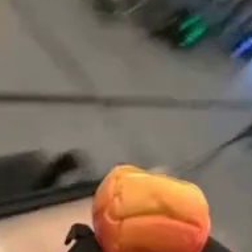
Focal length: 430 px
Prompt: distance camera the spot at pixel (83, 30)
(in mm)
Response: around 3864 millimeters

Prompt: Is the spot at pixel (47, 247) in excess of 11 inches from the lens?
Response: yes

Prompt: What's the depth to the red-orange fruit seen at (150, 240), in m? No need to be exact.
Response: around 0.09 meters

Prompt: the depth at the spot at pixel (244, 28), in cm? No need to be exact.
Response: around 541 centimeters

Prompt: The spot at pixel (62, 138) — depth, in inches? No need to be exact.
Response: around 95 inches

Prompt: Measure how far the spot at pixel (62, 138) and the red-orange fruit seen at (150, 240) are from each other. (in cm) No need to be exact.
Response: around 235 centimeters

